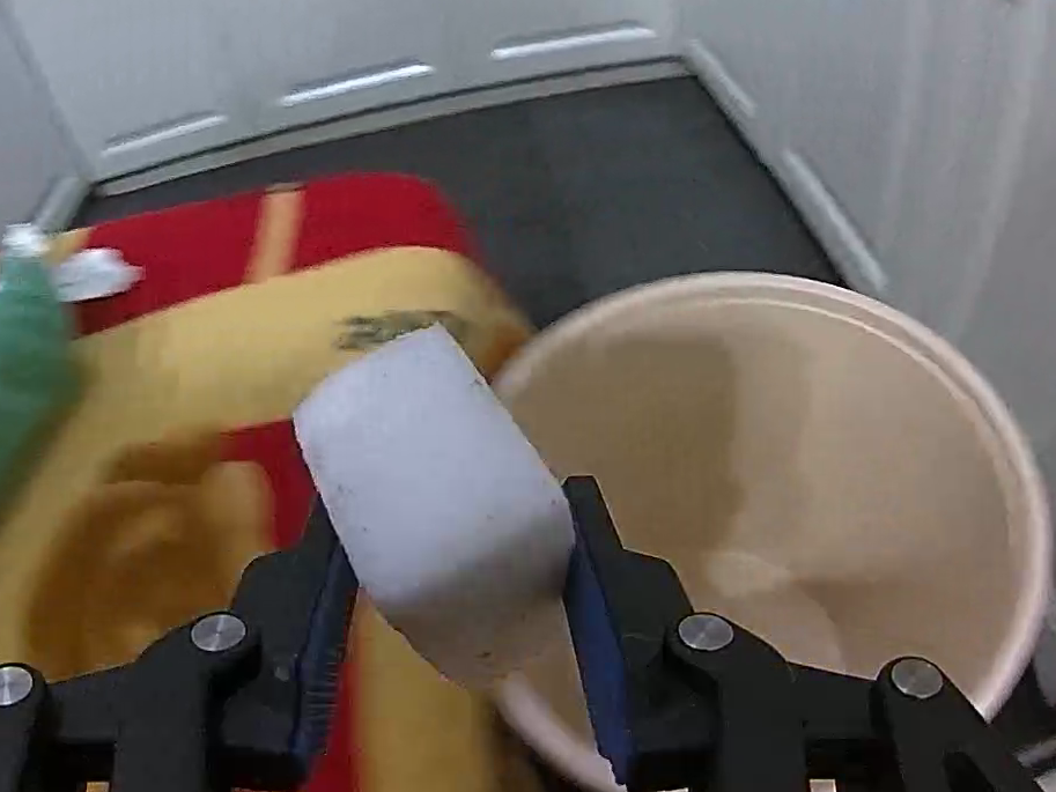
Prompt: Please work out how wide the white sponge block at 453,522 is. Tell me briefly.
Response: About 2.9 centimetres, judging by the image.

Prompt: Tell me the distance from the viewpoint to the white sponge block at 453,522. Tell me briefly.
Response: Somewhere near 8.9 centimetres.

